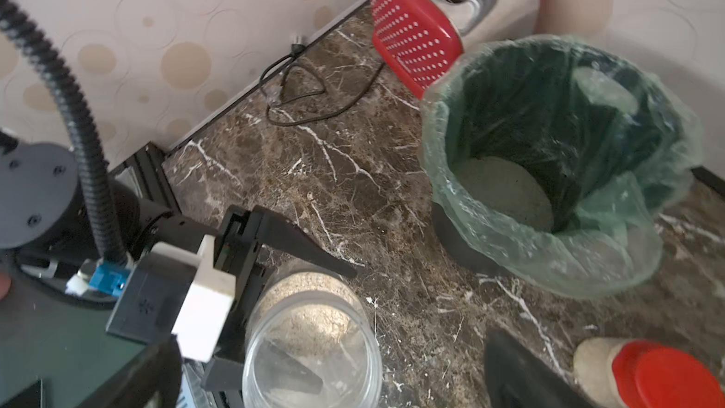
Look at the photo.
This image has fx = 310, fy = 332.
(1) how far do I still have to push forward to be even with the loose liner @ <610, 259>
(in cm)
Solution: 11.3
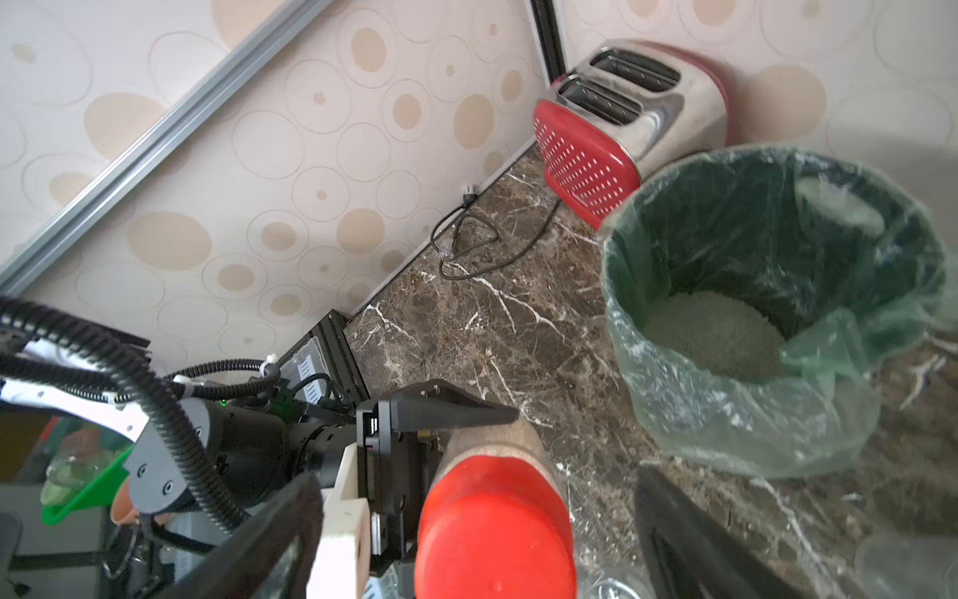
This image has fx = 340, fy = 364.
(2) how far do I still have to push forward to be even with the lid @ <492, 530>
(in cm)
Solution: 1.5
